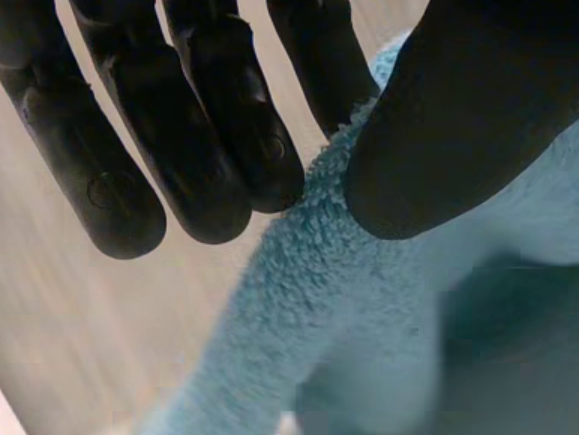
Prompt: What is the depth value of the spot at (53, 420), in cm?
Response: 66.8

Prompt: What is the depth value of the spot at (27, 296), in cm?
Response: 65.9

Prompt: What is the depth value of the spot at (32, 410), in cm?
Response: 66.4

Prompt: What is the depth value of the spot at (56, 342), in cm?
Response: 66.5

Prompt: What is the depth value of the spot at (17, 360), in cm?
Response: 66.1

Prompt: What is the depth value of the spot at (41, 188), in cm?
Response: 65.4

